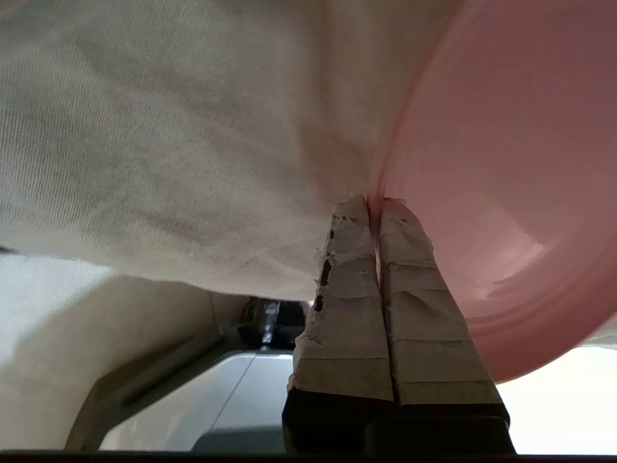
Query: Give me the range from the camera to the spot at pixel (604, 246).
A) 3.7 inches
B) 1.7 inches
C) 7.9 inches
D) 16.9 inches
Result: C
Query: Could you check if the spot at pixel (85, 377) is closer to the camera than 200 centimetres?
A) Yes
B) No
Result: A
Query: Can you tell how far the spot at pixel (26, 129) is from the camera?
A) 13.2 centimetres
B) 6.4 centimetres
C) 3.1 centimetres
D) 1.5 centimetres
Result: A
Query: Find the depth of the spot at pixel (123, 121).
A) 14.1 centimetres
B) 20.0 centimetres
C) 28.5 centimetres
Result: A
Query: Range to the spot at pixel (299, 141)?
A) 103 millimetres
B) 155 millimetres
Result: B
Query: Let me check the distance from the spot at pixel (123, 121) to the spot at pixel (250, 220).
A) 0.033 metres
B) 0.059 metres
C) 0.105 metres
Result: B
